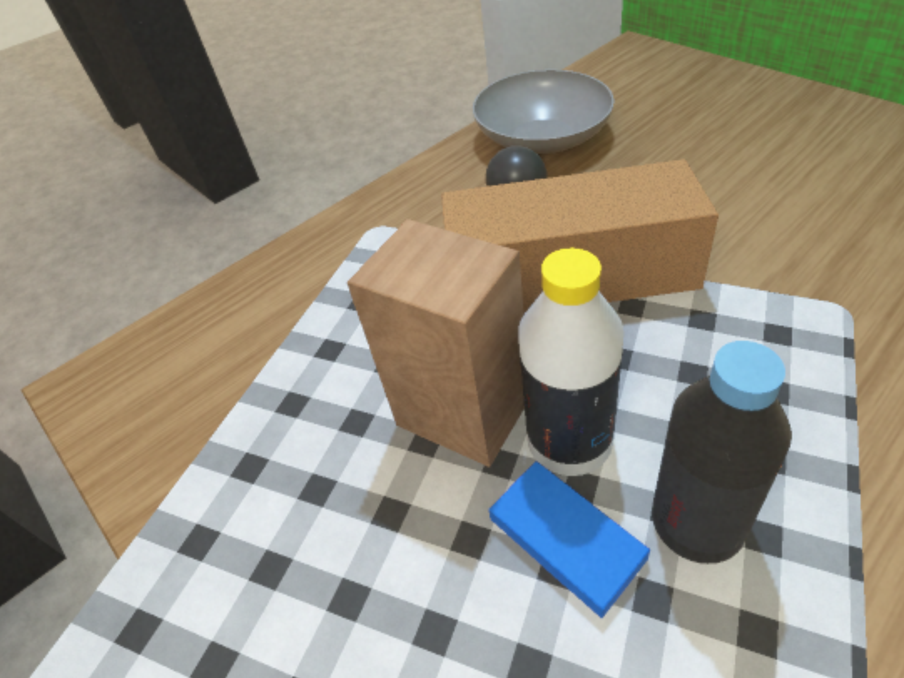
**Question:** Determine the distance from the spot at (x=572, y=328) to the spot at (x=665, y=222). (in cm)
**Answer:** 18

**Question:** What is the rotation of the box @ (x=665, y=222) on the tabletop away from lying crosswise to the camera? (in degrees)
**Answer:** 4

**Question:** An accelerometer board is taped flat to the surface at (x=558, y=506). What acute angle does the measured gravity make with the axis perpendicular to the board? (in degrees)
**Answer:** 0

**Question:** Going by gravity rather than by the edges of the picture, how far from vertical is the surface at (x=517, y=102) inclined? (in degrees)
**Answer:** 51

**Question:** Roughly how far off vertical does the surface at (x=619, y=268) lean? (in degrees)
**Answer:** 0

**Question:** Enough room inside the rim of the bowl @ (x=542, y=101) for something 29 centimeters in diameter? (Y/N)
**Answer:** N.

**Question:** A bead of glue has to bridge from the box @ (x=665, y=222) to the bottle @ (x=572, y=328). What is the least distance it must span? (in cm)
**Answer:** 9

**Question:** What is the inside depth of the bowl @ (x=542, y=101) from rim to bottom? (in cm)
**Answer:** 4

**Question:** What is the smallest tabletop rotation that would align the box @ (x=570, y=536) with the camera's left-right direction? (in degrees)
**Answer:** 47

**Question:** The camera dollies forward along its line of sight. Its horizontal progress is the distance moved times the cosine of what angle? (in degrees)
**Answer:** 48

